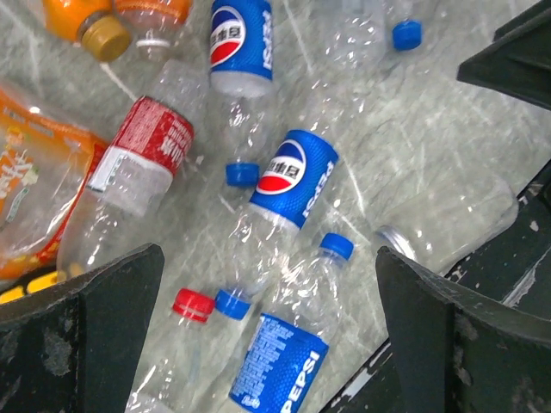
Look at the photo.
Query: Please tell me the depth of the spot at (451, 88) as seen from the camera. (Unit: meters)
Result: about 0.419 m
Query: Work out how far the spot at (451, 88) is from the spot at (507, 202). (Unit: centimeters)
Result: about 14.3 cm
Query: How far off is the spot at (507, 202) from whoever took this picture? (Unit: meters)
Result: about 0.405 m
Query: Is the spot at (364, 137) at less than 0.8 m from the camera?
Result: yes
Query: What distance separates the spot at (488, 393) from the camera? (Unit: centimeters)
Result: about 6.6 cm
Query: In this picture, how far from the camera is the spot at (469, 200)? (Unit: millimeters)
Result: about 399 mm
